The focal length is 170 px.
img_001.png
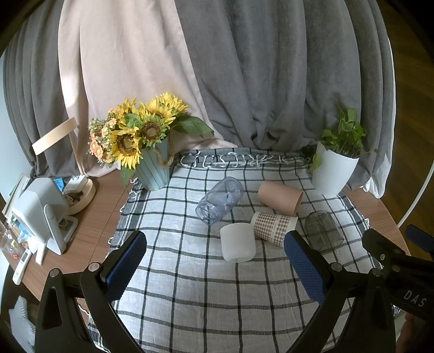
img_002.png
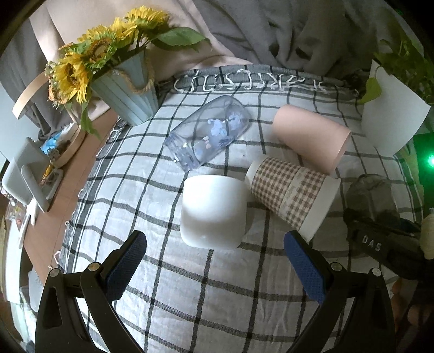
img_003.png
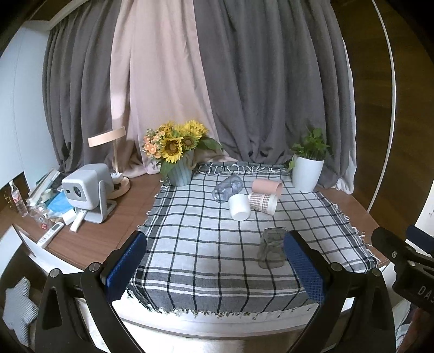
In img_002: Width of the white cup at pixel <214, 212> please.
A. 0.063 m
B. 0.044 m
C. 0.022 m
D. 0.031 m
A. 0.063 m
